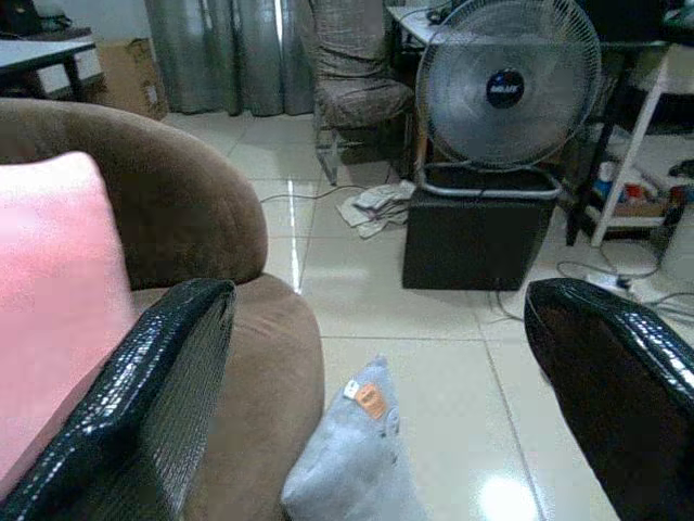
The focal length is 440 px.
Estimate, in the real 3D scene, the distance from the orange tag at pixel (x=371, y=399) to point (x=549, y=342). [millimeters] About 582 mm
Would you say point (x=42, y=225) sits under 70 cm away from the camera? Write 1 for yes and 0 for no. 1
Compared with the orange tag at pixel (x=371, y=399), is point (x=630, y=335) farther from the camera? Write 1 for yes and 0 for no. 0
